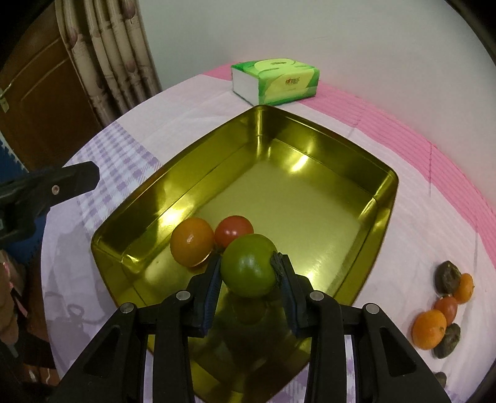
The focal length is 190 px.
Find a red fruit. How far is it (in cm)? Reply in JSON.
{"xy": [234, 229], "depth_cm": 14.4}
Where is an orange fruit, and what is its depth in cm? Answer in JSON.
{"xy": [192, 242], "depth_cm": 13.8}
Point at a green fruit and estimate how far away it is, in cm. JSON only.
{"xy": [249, 265], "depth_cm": 9.8}
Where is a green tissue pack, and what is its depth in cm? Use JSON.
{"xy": [275, 81], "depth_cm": 24.5}
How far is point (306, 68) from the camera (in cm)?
25.4
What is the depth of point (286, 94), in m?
0.28
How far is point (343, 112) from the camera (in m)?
0.28
